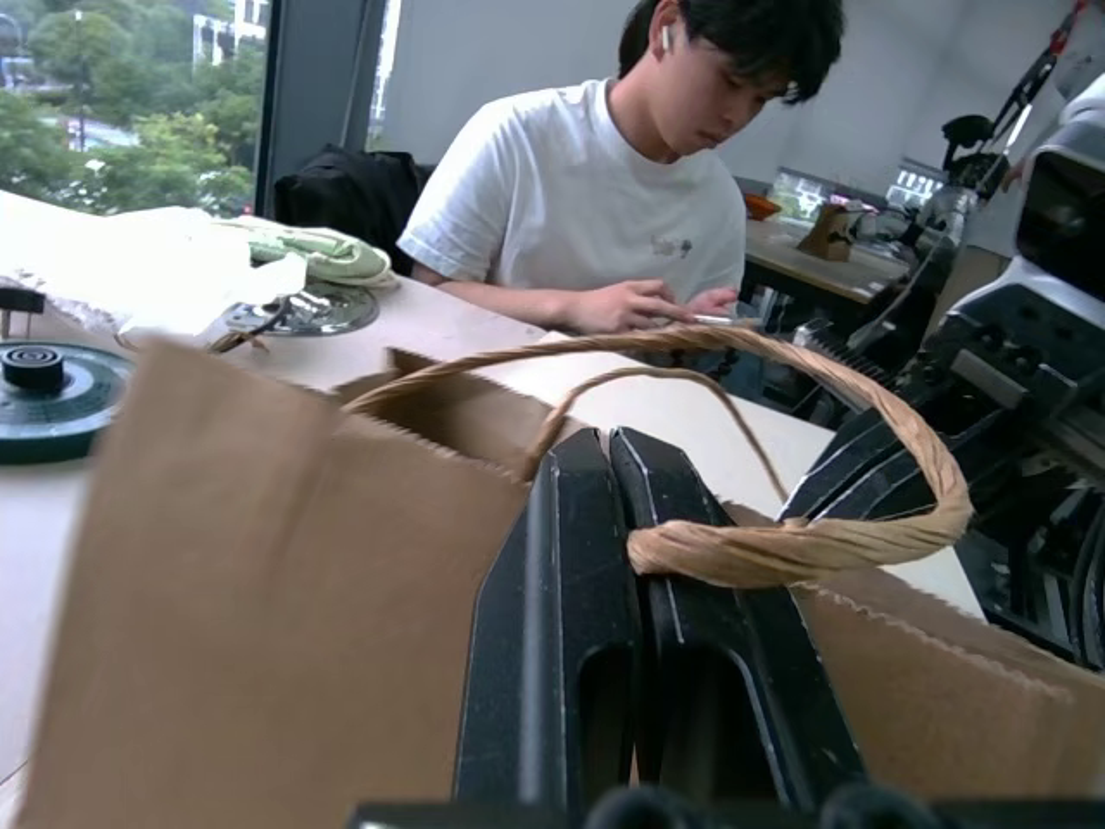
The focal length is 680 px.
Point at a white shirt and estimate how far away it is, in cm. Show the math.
Pixel: (539, 199)
Endpoints: (434, 174), (740, 199)
Span in the image = sqrt((740 - 434)^2 + (199 - 174)^2) = 307 px
Actual span: about 43.3 cm
Depth = focal length * actual span / span in the image = 680 * 43.3 / 307 = 95.9 cm
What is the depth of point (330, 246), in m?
0.667
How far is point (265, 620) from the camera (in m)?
0.111
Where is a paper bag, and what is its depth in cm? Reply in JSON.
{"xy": [282, 560], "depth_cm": 11.1}
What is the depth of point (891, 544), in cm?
6.7
